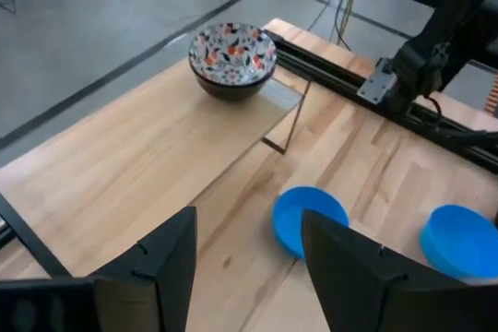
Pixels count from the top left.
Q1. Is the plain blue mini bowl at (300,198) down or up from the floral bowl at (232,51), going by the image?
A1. Down

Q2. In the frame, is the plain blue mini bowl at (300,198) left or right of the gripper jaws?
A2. Right

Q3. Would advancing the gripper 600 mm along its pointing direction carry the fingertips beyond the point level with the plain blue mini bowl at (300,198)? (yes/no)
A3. Yes

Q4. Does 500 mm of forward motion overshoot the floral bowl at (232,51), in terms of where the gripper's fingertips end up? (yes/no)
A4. Yes

